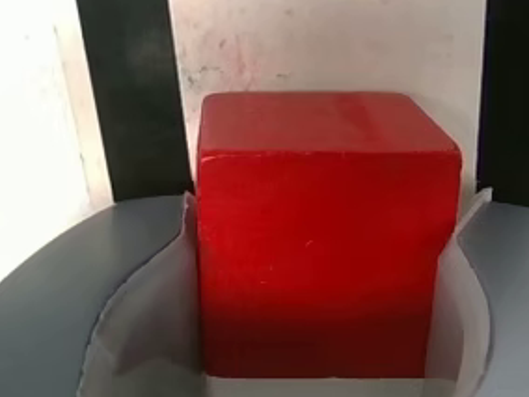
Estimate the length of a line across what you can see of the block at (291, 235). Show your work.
Actual size ≈ 3.9 cm
Endpoints: (198, 235), (449, 235)
Apparent size = 449 − 198 = 251 px
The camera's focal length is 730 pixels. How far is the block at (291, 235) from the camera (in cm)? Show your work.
Depth = focal length × actual size / apparent size = 730 × 3.9 / 251 = 11.3 cm
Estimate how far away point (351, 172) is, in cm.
11.0
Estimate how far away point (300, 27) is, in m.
0.144
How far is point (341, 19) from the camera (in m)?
0.143
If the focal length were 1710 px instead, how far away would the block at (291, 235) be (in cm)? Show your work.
Depth = focal length × actual size / apparent size = 1710 × 3.9 / 251 = 26.6 cm
